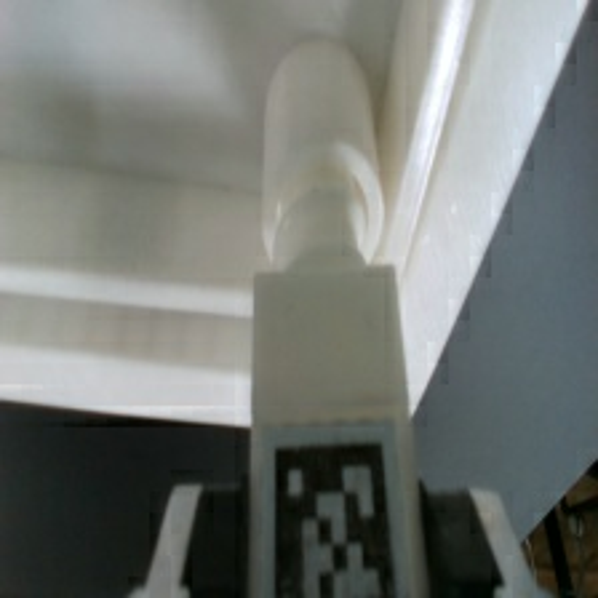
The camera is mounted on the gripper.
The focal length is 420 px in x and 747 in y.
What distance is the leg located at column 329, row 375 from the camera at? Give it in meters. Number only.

0.077

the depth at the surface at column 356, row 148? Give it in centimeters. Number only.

9.2

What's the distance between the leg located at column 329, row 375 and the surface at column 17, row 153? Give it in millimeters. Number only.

116

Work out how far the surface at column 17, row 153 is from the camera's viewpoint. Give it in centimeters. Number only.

13.4

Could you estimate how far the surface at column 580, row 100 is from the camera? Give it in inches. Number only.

5.3

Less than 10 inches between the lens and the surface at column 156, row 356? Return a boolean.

True

